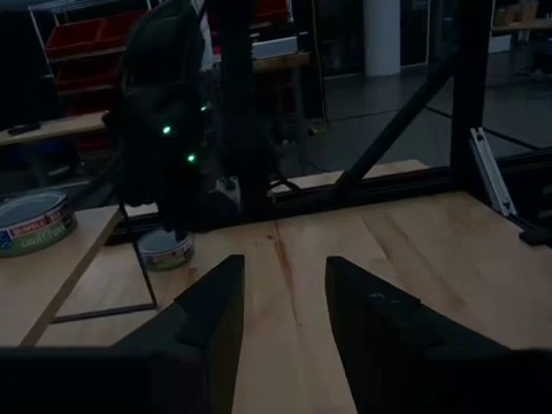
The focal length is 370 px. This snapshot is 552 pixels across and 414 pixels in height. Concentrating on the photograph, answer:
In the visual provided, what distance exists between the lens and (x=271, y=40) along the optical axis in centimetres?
235.9

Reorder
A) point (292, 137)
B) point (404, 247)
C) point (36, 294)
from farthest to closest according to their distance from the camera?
point (292, 137) > point (404, 247) > point (36, 294)

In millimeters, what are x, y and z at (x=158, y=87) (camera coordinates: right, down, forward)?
(-116, -117, 360)

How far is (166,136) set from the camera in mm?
352

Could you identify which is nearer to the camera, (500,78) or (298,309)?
(298,309)

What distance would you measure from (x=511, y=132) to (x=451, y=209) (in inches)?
113.83

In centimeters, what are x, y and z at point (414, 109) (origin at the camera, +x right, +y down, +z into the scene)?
(22.4, -15.8, 61.8)

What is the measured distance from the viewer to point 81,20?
10.869 feet

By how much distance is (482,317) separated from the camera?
0.39m

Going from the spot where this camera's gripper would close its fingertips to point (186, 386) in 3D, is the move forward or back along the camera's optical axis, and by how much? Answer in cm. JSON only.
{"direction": "back", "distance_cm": 6.1}

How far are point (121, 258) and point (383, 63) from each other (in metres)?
4.86

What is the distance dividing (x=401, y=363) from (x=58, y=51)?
13.333 ft

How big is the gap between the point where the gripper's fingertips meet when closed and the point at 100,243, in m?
0.29

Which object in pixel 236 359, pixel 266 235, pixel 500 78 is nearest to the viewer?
pixel 236 359

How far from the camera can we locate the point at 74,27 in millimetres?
3273

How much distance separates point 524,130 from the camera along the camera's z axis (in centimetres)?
299.6

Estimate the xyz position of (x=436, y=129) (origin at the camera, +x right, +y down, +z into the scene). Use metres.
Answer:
(1.384, -0.673, 3.303)

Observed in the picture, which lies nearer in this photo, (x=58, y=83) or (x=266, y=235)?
(x=266, y=235)

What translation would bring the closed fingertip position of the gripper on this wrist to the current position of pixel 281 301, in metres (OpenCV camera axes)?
(0.002, 0.095, 0.342)

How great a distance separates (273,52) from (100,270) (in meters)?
2.13

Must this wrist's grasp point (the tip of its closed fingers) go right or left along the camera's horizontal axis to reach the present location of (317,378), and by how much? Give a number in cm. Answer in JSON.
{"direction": "right", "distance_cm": 3.4}

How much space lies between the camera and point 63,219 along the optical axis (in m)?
0.35

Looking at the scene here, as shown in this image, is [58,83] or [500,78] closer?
[58,83]

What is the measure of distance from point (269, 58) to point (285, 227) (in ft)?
6.50

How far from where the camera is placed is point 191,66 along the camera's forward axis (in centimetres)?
37.6

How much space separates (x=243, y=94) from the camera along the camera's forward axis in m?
0.57

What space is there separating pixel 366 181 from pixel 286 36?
1992 millimetres
